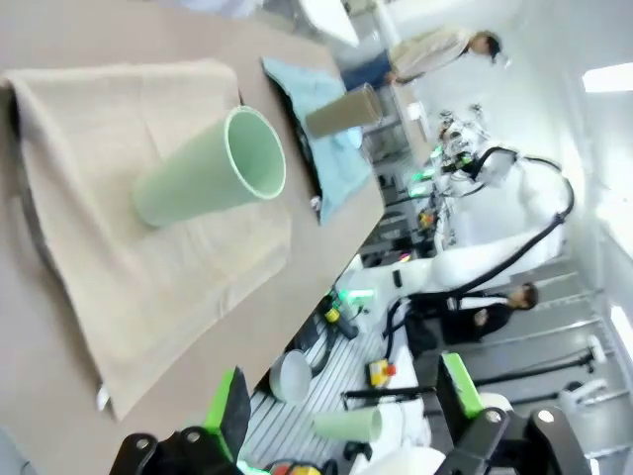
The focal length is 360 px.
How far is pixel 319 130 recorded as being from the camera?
792 mm

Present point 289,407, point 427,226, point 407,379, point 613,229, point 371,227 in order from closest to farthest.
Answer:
point 289,407 → point 371,227 → point 407,379 → point 427,226 → point 613,229

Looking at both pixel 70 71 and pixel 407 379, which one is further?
pixel 407 379

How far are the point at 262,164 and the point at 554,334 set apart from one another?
4254mm

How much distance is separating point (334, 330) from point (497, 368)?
11.122 ft

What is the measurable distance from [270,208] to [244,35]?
0.37 m

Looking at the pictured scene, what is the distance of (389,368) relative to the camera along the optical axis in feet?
3.82

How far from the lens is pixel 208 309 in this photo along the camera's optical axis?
43.7 centimetres

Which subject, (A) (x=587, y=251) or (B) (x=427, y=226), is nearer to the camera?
(B) (x=427, y=226)

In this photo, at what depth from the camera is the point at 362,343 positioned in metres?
1.20

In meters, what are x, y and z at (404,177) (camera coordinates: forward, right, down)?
(2.581, 0.646, -0.484)

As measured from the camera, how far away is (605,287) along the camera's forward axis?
3.23m

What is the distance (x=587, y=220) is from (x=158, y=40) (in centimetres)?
477.4

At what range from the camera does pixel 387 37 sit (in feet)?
11.42

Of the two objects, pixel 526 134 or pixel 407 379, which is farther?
pixel 526 134

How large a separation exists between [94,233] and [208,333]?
0.630 feet

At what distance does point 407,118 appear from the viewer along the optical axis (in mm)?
2477

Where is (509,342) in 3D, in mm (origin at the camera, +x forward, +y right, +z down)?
(3631, 2227, 1151)

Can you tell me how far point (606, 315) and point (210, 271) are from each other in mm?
4477

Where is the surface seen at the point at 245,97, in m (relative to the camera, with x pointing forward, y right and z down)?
(0.601, -0.127, -0.261)

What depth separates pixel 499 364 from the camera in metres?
3.53

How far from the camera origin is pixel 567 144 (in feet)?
11.96

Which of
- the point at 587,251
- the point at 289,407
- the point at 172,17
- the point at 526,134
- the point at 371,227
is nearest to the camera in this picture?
the point at 172,17
